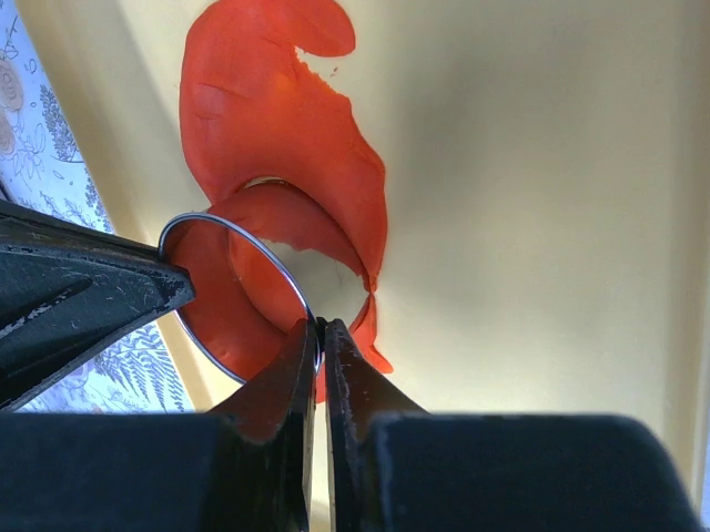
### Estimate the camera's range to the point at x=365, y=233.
6.2 inches

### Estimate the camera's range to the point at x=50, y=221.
5.9 inches

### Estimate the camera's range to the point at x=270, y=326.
7.7 inches

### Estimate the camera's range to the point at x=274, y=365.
4.1 inches

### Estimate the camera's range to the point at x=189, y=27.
6.2 inches

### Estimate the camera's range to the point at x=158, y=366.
11.5 inches

